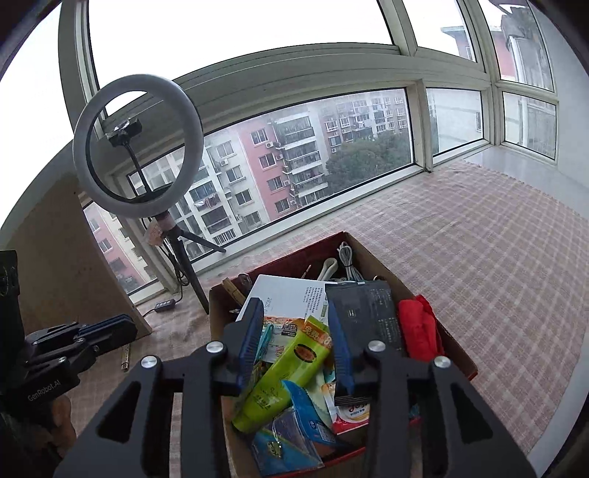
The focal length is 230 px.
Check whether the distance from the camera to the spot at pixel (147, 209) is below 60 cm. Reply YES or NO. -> YES
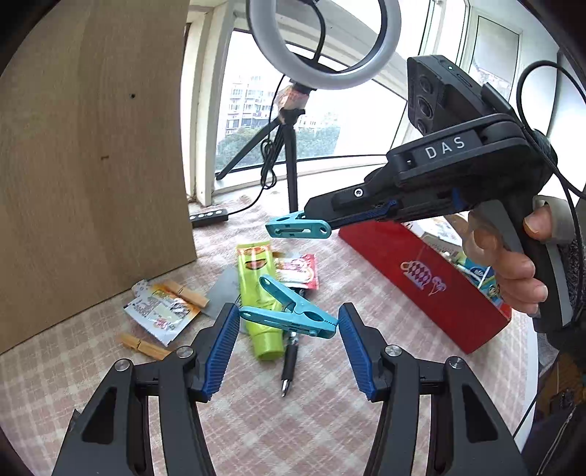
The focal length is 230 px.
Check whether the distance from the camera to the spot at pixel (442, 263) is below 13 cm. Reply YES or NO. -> NO
